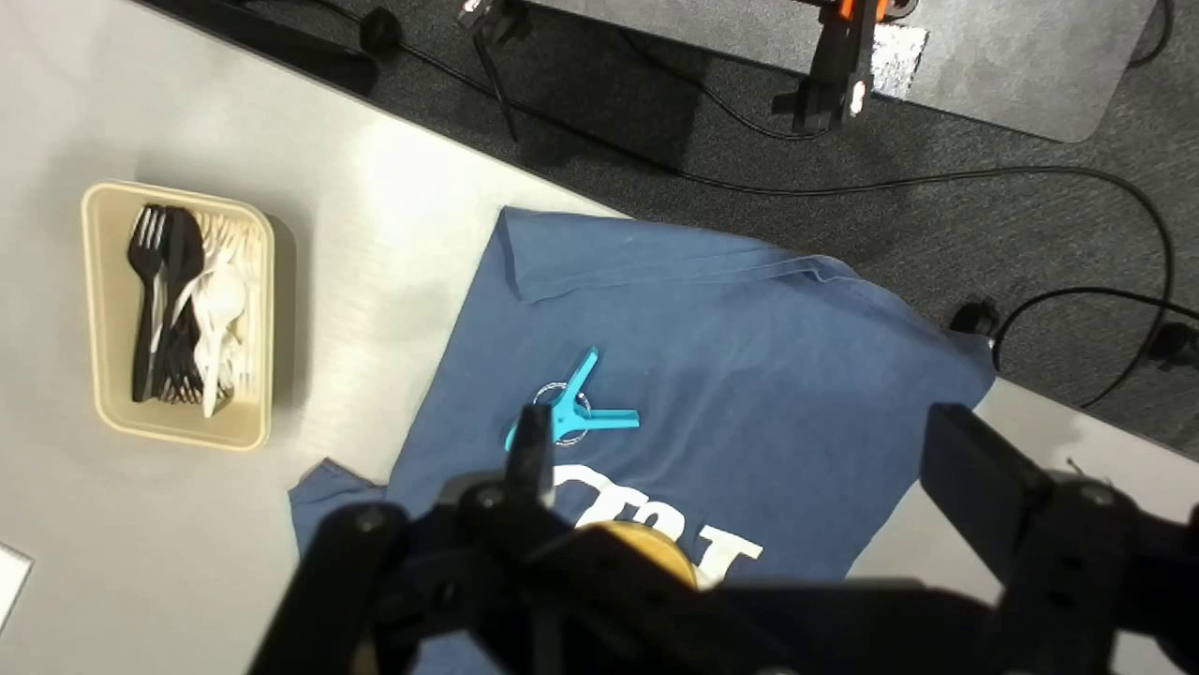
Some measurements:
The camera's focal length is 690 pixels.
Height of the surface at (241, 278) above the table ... 0.7 in
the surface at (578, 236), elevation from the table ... 0.9 in
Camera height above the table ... 22.7 in
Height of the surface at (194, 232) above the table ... 0.9 in
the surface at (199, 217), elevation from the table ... 0.6 in
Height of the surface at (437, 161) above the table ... 0.0 in
